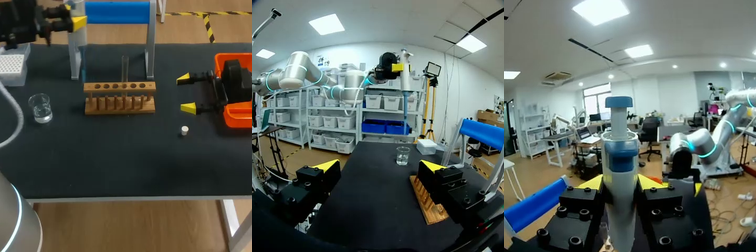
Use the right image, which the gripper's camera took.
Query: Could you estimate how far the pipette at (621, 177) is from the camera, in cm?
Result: 7.4cm
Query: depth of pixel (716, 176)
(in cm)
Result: 184.5cm
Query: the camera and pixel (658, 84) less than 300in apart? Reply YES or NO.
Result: YES
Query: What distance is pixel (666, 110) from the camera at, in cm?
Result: 516.4cm
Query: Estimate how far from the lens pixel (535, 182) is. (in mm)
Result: 2069mm
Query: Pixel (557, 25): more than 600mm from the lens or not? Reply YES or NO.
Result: YES
